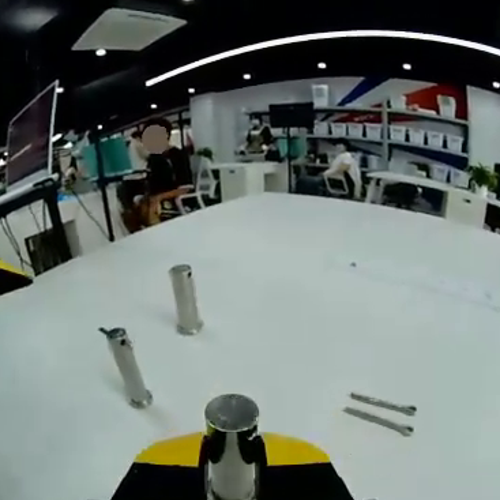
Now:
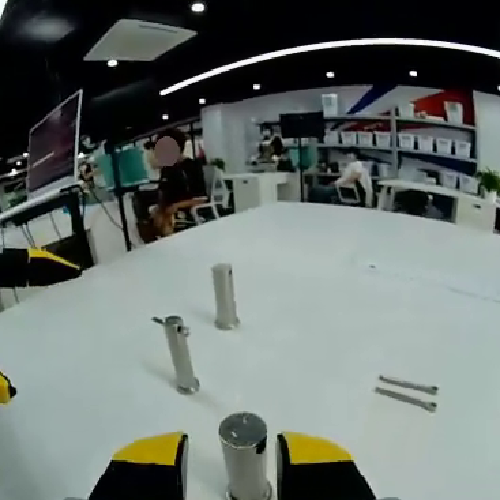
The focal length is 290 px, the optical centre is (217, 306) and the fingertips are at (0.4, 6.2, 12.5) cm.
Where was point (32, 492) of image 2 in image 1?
out of view
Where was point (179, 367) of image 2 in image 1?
[128, 380]
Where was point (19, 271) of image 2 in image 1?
out of view
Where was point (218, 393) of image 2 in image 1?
[173, 404]
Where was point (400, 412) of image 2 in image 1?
[372, 435]
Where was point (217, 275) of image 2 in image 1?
[176, 278]
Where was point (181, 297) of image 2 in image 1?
[145, 298]
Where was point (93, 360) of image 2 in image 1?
[49, 368]
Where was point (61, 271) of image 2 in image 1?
[14, 280]
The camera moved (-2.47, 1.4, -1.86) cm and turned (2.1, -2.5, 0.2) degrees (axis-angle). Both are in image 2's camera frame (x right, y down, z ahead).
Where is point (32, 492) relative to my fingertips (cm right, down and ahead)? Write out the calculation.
In image 1: out of view, so can't triangulate
Depth by eye ≈ 13.3 cm
Right of the camera ≈ -12.3 cm
Down from the camera ≈ 12.4 cm
From the fingertips = (right, down, depth) - fingertips = (-12.3, 12.4, 13.3) - (0.4, 6.2, 12.5) = (-12.7, 6.2, 0.8) cm
Between the fingers? no
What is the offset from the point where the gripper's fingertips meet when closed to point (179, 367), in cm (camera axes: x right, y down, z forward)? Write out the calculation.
In image 1: (128, 380)
Lens distortion: too large to triangulate
Depth by eye ≈ 20.6 cm
Right of the camera = (x - centre x) * depth / focal length = (179 - 217) * 20.6 / 290 = -2.7 cm
Down from the camera = (y - centre y) * depth / focal length = (367 - 306) * 20.6 / 290 = 4.3 cm
From the fingertips = (right, down, depth) - fingertips = (-2.7, 4.3, 20.6) - (0.4, 6.2, 12.5) = (-3.1, -1.9, 8.1) cm
Between the fingers? no
